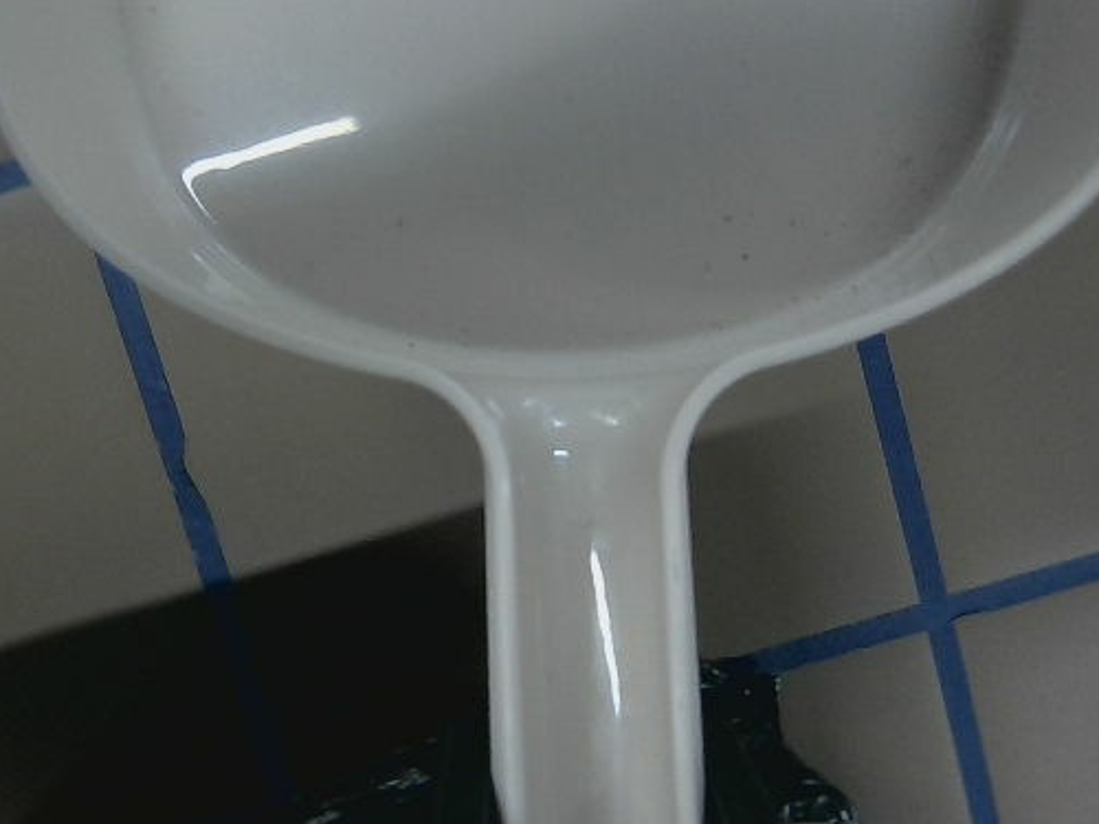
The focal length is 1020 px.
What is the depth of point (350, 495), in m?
0.347
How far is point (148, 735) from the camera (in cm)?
35.2
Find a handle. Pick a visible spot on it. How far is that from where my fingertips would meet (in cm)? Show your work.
Where the fingertips would meet: pixel (589, 794), depth ≈ 16.0 cm
Handle: pixel (592, 660), depth ≈ 14.3 cm
Forward = object depth - fingertip depth = 14.3 - 16.0 = -1.7 cm
Right of the fingertips ≈ -0.1 cm
Down from the fingertips ≈ -2.5 cm
Total distance = √(forward² + right² + down²) = √((-1.7)² + (-0.1)² + (-2.5)²) = 3.0 cm
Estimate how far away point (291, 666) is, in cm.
35.2
